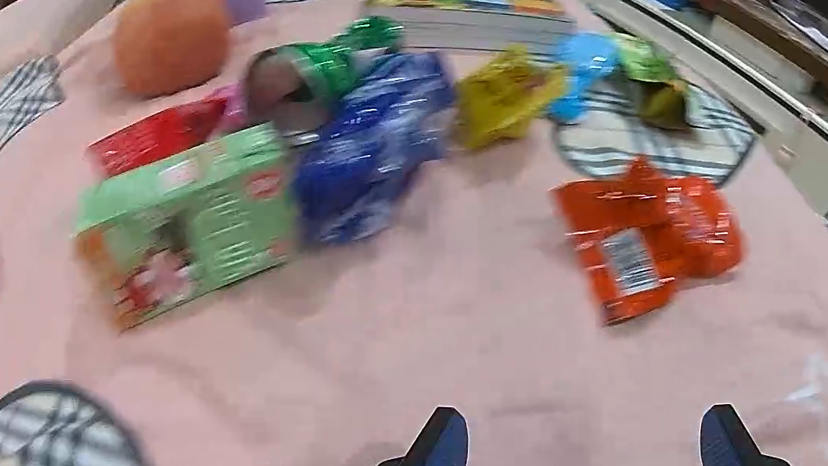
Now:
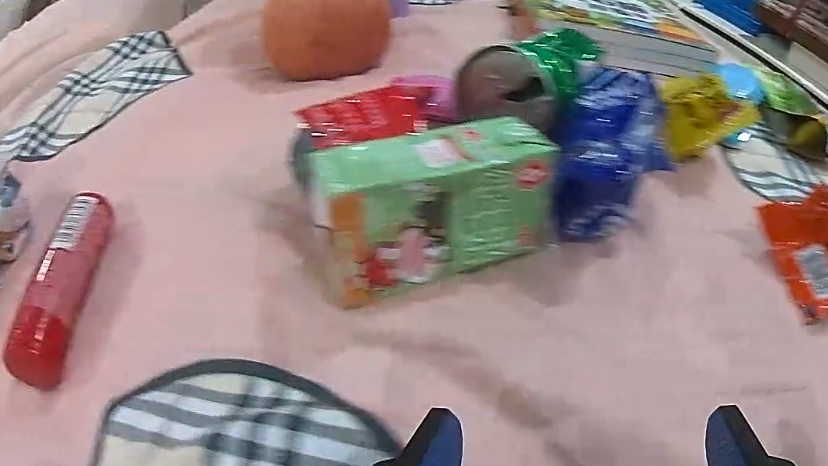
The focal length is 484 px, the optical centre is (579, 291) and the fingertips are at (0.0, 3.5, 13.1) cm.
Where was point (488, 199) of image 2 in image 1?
[226, 215]
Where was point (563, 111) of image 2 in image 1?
[336, 108]
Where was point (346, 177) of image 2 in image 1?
[93, 212]
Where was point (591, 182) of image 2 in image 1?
[321, 186]
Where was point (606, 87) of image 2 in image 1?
[389, 74]
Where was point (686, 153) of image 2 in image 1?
[491, 136]
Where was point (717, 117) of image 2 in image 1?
[523, 92]
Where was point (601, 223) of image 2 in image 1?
[358, 225]
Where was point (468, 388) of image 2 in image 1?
[208, 406]
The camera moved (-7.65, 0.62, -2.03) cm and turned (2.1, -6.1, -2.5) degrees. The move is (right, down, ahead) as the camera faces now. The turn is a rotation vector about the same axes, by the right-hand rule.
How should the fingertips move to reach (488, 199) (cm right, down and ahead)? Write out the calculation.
In image 1: (226, 215)
Lens distortion: too large to triangulate
Estimated depth ≈ 17.1 cm
Right of the camera = (x − centre x) × depth ÷ focal length = (488 − 579) × 17.1 ÷ 484 = -3.2 cm
Down from the camera = (y − centre y) × depth ÷ focal length = (199 − 291) × 17.1 ÷ 484 = -3.3 cm
Offset = (right, down, depth) − fingertips = (-3.2, -3.3, 17.1) − (0.0, 3.5, 13.1) = (-3.2, -6.8, 4.0) cm
Would the fingertips close on that exact spot? no
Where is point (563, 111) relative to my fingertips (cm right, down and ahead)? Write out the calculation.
In image 1: (336, 108)
Lens distortion: too large to triangulate
Estimated depth ≈ 21.5 cm
Right of the camera ≈ -0.7 cm
Down from the camera ≈ -8.4 cm
Offset = (right, down, depth) − fingertips = (-0.7, -8.4, 21.5) − (0.0, 3.5, 13.1) = (-0.7, -11.9, 8.4) cm
Would the fingertips close on that exact spot? no
